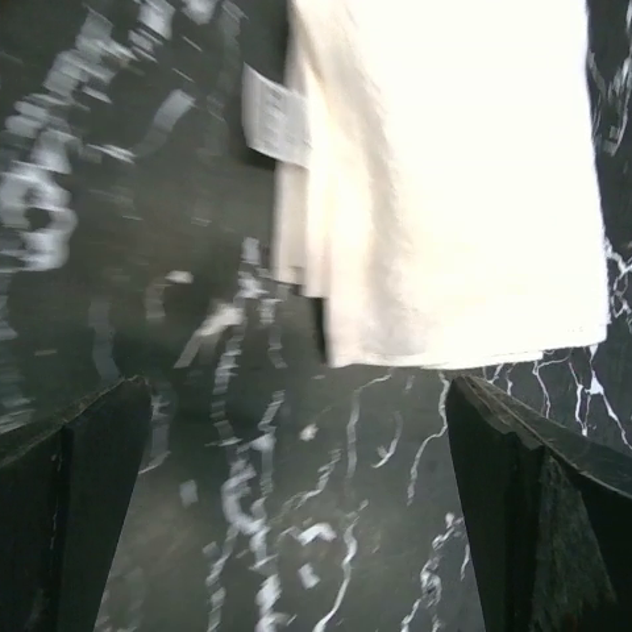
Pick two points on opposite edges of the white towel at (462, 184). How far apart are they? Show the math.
Real size ≈ 14.0 cm
Opposite edges: (277, 184), (597, 184)
Size in the image = 597 - 277 = 320 px
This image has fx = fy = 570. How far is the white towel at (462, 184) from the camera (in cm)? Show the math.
Depth = focal length · real size / size in the image = 570 · 14.0 / 320 = 24.9 cm
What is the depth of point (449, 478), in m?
0.28
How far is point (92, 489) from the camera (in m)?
0.11
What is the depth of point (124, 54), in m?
0.24
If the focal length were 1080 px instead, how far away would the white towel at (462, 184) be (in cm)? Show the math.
Depth = focal length · real size / size in the image = 1080 · 14.0 / 320 = 47.2 cm
